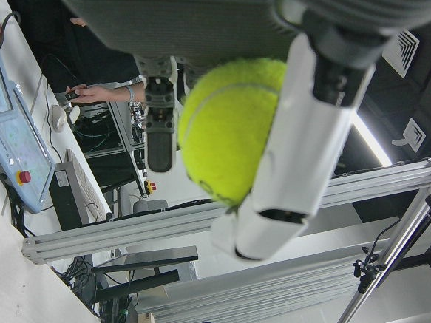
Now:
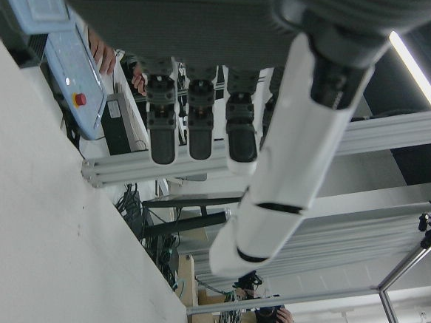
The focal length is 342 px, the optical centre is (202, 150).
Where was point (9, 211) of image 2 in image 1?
out of view
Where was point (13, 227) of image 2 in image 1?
out of view
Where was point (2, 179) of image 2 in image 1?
out of view
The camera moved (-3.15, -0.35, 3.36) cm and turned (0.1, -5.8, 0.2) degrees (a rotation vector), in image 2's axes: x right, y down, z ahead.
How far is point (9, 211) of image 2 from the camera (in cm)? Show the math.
In image 1: out of view, so can't triangulate
Depth by eye ≈ 49.4 cm
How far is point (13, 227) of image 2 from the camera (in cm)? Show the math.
In image 1: out of view, so can't triangulate
Depth by eye ≈ 49.6 cm
